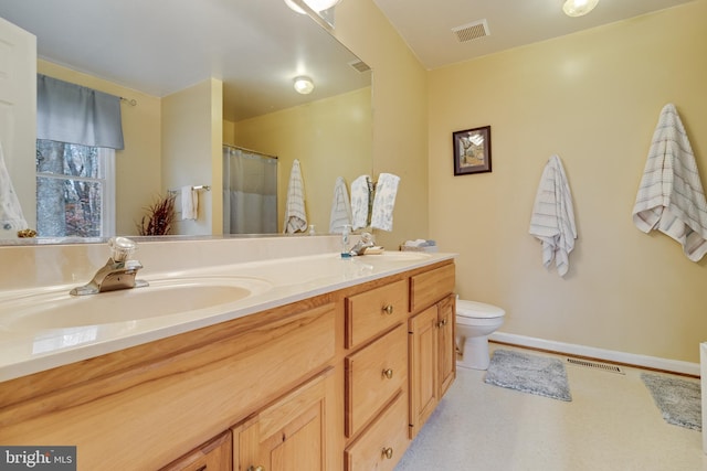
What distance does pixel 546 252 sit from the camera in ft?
7.73

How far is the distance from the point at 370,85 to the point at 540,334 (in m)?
2.32

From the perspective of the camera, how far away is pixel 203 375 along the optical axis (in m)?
0.48

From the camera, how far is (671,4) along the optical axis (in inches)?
79.7

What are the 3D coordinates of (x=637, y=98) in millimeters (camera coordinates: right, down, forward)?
(1999, -962, 2123)

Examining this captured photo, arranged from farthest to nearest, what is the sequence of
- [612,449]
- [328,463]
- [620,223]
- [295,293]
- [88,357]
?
[620,223]
[612,449]
[328,463]
[295,293]
[88,357]

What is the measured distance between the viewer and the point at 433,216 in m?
2.91

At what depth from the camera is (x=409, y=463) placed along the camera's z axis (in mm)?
1288

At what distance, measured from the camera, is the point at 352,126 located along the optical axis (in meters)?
1.81

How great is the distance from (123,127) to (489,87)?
8.97ft

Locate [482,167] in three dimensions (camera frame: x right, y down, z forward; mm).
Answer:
(1132, -603, 2658)

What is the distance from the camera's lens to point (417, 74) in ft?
8.82

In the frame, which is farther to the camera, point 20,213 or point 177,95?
point 177,95

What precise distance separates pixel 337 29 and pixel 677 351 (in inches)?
118

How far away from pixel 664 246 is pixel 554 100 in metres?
1.30

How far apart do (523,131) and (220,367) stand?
2.79 m

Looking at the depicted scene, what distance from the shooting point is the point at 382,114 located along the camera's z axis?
6.83 ft

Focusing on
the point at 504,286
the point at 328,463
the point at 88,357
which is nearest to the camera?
the point at 88,357

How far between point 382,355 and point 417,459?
68cm

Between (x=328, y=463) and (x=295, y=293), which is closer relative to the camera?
(x=295, y=293)

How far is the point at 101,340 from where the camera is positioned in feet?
1.21

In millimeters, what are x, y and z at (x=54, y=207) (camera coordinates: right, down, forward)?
(-743, -69, 751)

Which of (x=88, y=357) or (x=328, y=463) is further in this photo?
(x=328, y=463)
